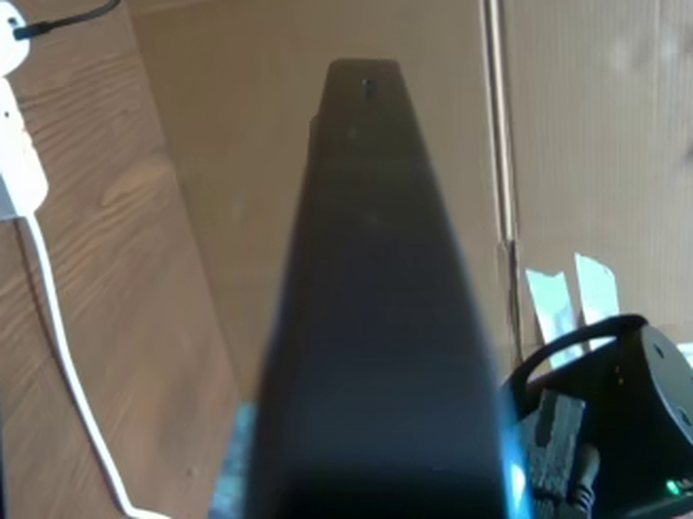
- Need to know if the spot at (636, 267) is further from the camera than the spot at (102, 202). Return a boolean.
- true
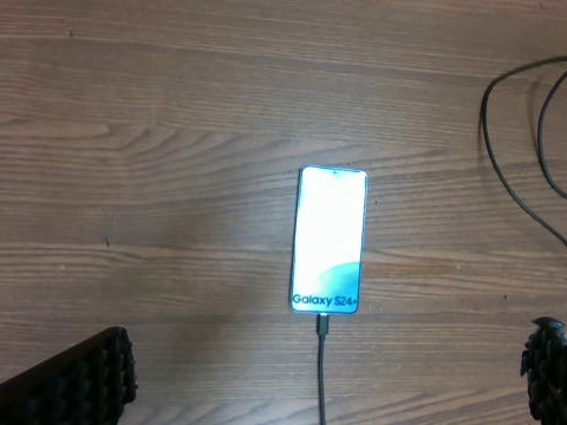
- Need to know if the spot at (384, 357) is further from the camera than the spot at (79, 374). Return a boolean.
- true
